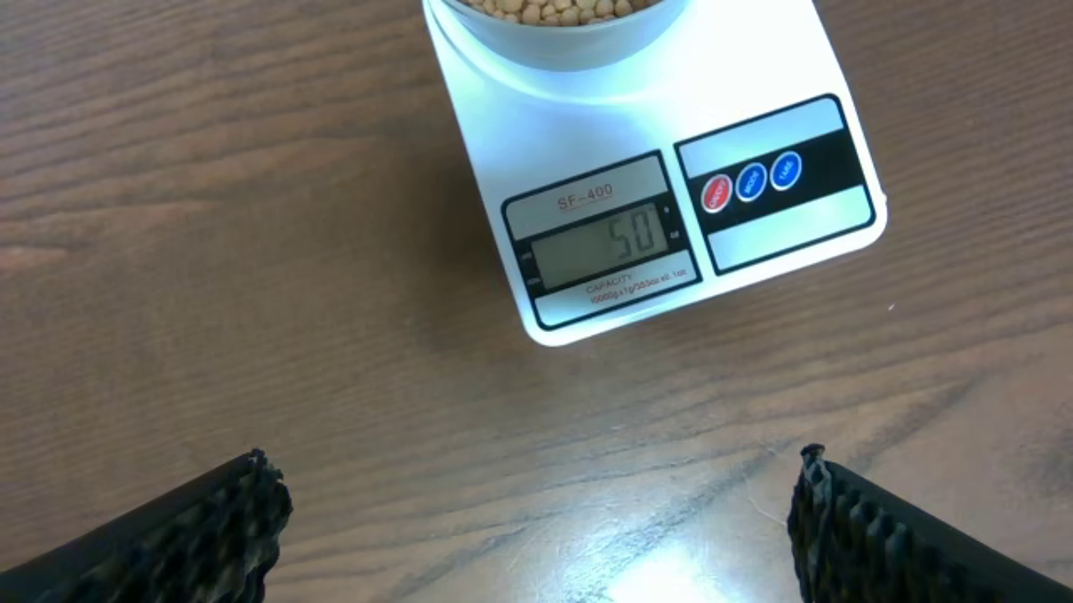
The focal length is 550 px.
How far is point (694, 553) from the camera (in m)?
0.220
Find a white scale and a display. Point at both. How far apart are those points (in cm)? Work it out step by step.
White scale: pixel (676, 170), depth ≈ 21.6 cm
Display: pixel (612, 242), depth ≈ 21.7 cm
Gap across the image ≈ 3.8 cm
Depth gap = 21.7 - 21.6 = 0.1 cm
Straight-line distance = √(gap across the image² + depth gap²) = √(3.8² + 0.1²) = 3.8 cm
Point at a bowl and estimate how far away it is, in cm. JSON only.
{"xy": [587, 47], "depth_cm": 18.2}
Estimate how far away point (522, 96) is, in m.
0.219
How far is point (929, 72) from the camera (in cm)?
23.3
